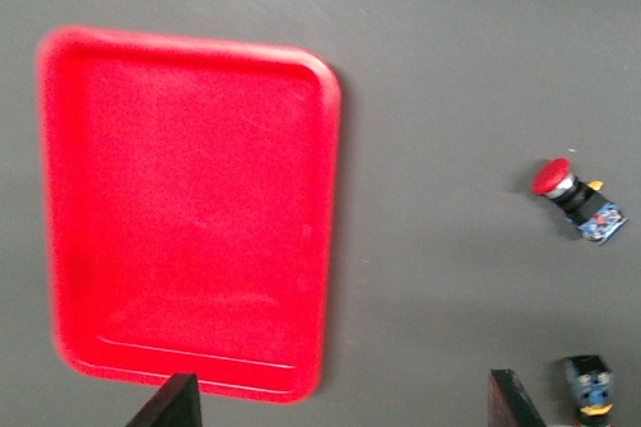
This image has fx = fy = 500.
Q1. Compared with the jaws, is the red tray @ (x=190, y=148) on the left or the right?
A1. left

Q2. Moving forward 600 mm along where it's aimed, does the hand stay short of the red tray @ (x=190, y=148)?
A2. no

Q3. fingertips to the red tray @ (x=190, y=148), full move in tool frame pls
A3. left by 165 mm, up by 100 mm and forward by 307 mm

